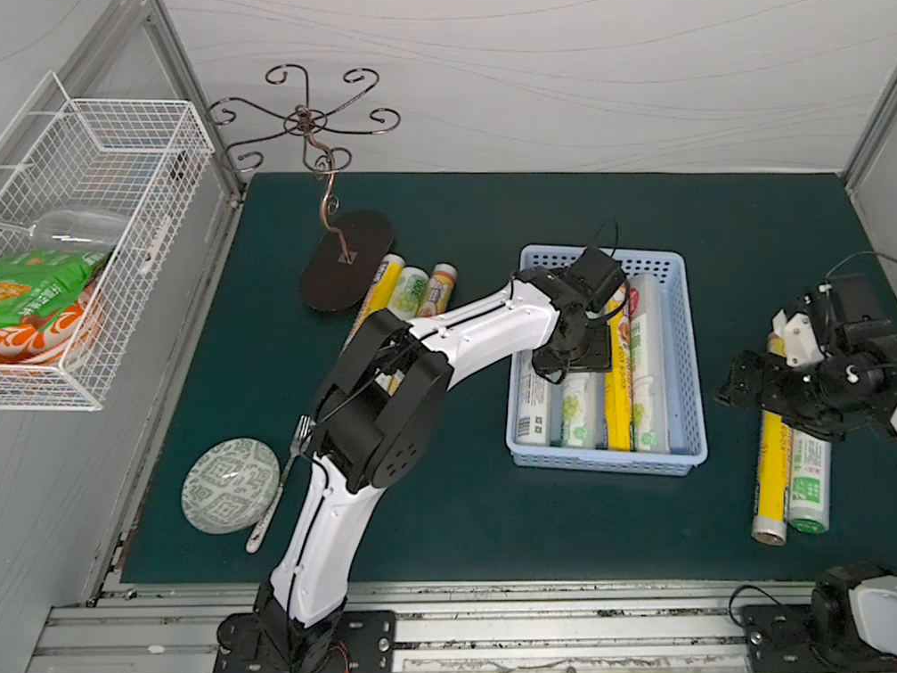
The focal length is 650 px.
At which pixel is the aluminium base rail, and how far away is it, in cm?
(439, 650), 75.7 cm
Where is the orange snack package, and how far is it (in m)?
(30, 339), 0.633 m
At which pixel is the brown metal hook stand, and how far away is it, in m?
(338, 276), 1.076 m
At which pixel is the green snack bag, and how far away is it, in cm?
(27, 286), 55.5 cm
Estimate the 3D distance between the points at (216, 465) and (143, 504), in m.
0.109
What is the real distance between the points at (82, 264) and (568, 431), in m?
0.590
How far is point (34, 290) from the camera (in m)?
0.555
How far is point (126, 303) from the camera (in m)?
0.647
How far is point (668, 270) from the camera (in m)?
1.037
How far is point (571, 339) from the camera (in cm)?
74.8
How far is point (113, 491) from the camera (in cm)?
89.4
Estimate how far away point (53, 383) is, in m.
0.564
